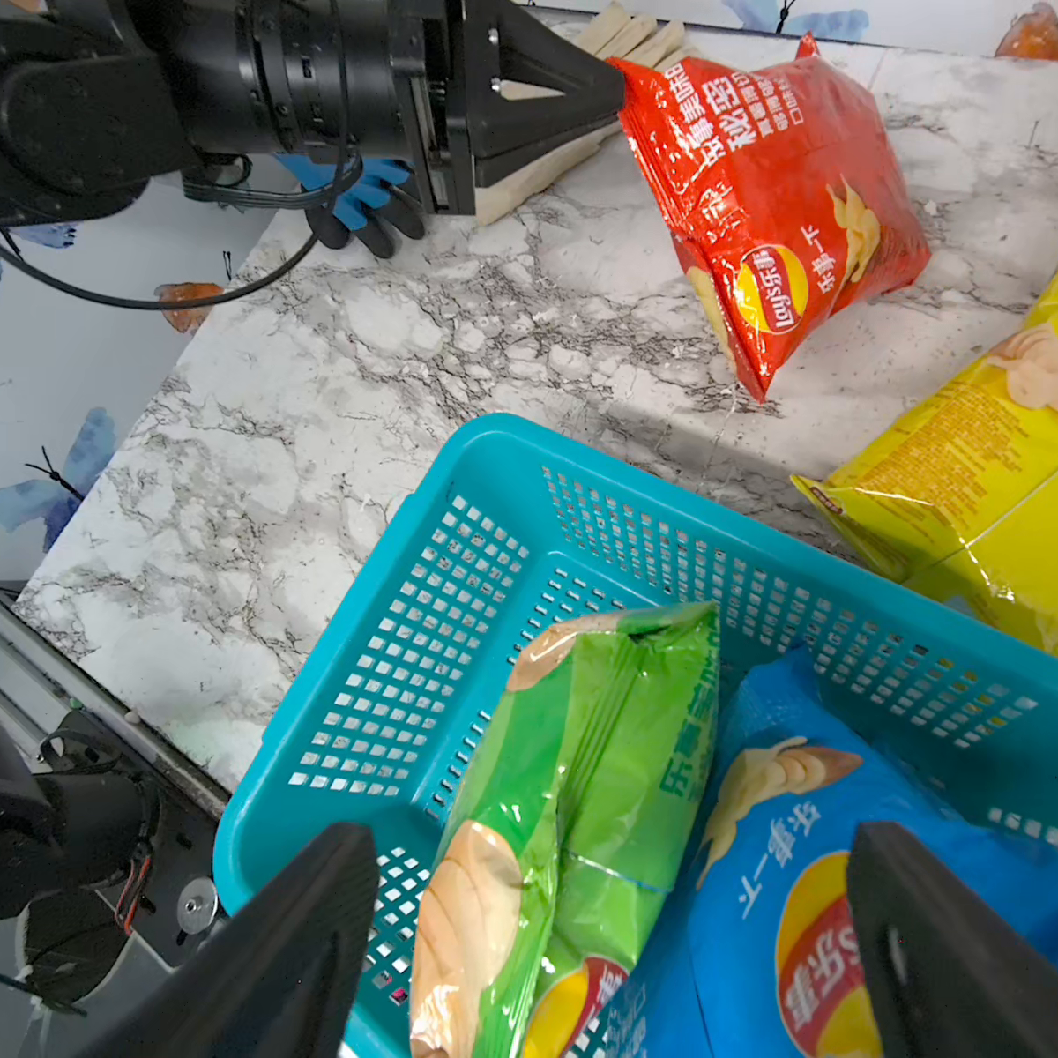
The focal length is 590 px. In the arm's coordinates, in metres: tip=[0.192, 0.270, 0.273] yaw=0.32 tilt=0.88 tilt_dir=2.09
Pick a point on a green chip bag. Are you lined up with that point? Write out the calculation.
Green chip bag: pixel (588, 773)
Where the gripper would land, going straight down: (665, 831)
Offset right in the image: about -0.022 m
Offset up in the image: about 0.015 m
Image right, in the arm's axes = (cos(yaw), sin(yaw)) = (cos(0.32), sin(0.32)) = (0.949, 0.315)
Image up, in the arm's axes = (-sin(yaw), cos(yaw)) = (-0.315, 0.949)
Move = offset right * image right + offset up * image up = -0.022 * (0.949, 0.315) + 0.015 * (-0.315, 0.949) = (-0.026, 0.007) m
New position = tip + move = (0.192, 0.270) + (-0.026, 0.007) = (0.166, 0.277) m
Distance to move = sqrt((-0.026)^2 + 0.007^2) = 0.027 m
Lined up (within 0.02 m)? 0.027 >= 0.02, so no
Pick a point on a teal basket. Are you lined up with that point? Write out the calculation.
Teal basket: pixel (535, 534)
Where the gripper would land, going straight down: (665, 831)
Offset right in the image: about -0.102 m
Offset up in the image: about 0.154 m
Image right, in the arm's axes = (cos(yaw), sin(yaw)) = (cos(0.32), sin(0.32)) = (0.949, 0.315)
Image up, in the arm's axes = (-sin(yaw), cos(yaw)) = (-0.315, 0.949)
Move = offset right * image right + offset up * image up = -0.102 * (0.949, 0.315) + 0.154 * (-0.315, 0.949) = (-0.145, 0.114) m
New position = tip + move = (0.192, 0.270) + (-0.145, 0.114) = (0.047, 0.384) m
Distance to move = sqrt((-0.145)^2 + 0.114^2) = 0.184 m
Lined up (within 0.02 m)? 0.184 >= 0.02, so no
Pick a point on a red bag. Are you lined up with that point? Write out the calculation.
Red bag: pixel (764, 152)
Where the gripper would land, going straight down: (665, 831)
Offset right in the image: about 0.051 m
Offset up in the image: about 0.254 m
Image right, in the arm's axes = (cos(yaw), sin(yaw)) = (cos(0.32), sin(0.32)) = (0.949, 0.315)
Image up, in the arm's axes = (-sin(yaw), cos(yaw)) = (-0.315, 0.949)
Move = offset right * image right + offset up * image up = 0.051 * (0.949, 0.315) + 0.254 * (-0.315, 0.949) = (-0.032, 0.257) m
New position = tip + move = (0.192, 0.270) + (-0.032, 0.257) = (0.160, 0.527) m
Distance to move = sqrt((-0.032)^2 + 0.257^2) = 0.259 m
Lined up (within 0.02 m)? 0.259 >= 0.02, so no
